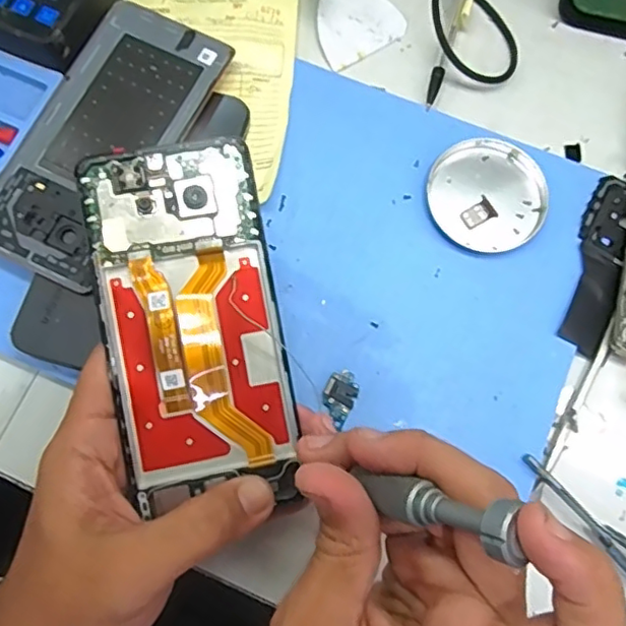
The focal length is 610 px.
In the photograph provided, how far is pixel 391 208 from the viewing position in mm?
337

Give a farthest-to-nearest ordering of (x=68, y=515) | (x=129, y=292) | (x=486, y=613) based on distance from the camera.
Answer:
(x=129, y=292) > (x=68, y=515) > (x=486, y=613)

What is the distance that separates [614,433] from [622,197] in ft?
0.422

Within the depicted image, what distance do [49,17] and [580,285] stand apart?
0.318 meters

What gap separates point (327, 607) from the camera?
20.9 centimetres

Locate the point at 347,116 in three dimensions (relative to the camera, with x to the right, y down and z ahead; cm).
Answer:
(2.0, -11.3, 35.3)

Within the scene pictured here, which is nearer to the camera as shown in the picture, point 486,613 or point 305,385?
point 486,613

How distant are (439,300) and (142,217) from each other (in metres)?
0.155

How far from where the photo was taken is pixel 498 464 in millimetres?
298

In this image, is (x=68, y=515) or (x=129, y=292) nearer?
(x=68, y=515)

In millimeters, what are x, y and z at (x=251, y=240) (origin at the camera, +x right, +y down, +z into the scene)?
(-27, -32, 270)

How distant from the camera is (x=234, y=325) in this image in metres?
0.270

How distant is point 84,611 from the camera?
0.218m

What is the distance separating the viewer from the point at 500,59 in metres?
0.372

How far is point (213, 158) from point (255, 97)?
0.102 metres

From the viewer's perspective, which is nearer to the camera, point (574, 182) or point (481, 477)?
point (481, 477)

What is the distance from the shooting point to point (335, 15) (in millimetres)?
372

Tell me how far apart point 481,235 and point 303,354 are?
11.6cm

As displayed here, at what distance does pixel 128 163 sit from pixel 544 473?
237 mm

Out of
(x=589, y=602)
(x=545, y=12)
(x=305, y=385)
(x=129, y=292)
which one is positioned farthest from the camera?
(x=545, y=12)

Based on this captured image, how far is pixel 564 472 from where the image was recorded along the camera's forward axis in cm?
30.4

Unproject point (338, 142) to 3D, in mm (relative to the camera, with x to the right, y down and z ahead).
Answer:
(15, -96, 347)

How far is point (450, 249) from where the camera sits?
1.080 feet
